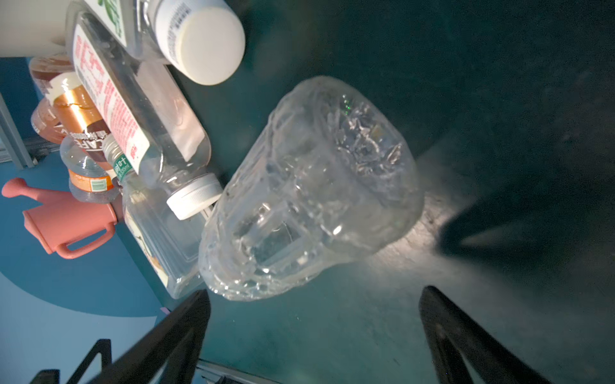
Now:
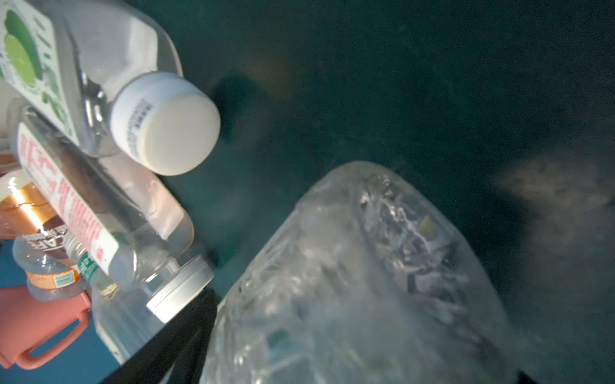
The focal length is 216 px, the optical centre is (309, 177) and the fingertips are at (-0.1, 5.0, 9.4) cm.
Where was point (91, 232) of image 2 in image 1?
[128, 131]
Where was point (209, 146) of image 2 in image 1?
[233, 65]
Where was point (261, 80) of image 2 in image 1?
[285, 6]
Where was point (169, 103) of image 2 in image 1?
[204, 11]
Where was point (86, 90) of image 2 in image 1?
out of view
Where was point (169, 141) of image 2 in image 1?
[201, 49]
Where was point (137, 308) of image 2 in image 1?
[159, 207]
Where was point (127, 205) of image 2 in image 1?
[158, 113]
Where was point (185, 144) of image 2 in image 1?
[214, 55]
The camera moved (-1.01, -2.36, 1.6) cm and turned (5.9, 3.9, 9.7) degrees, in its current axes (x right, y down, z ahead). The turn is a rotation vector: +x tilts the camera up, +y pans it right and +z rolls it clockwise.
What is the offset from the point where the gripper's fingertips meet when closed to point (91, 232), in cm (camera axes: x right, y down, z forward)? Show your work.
Same point in image 1: (128, 131)
Lens distortion: small, but non-square pixels can throw off triangulation
Estimated depth ≈ 13.2 cm
Right of the camera ≈ -13.4 cm
Down from the camera ≈ 3.2 cm
Offset = (right, down, depth) − fingertips = (-13.4, 3.2, 13.2) − (-0.1, 5.0, 9.4) = (-13.3, -1.8, 3.8) cm
Is that point where the fingertips would close? no
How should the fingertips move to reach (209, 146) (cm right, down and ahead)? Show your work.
Same point in image 1: (233, 65)
Lens distortion: small, but non-square pixels can throw off triangulation
Estimated depth ≈ 10.4 cm
Right of the camera = (x − centre x) × depth / focal length = (209 − 309) × 10.4 / 216 = -4.8 cm
Down from the camera = (y − centre y) × depth / focal length = (146 − 177) × 10.4 / 216 = -1.5 cm
Offset = (right, down, depth) − fingertips = (-4.8, -1.5, 10.4) − (-0.1, 5.0, 9.4) = (-4.7, -6.5, 1.0) cm
Is that point where the fingertips would close? no
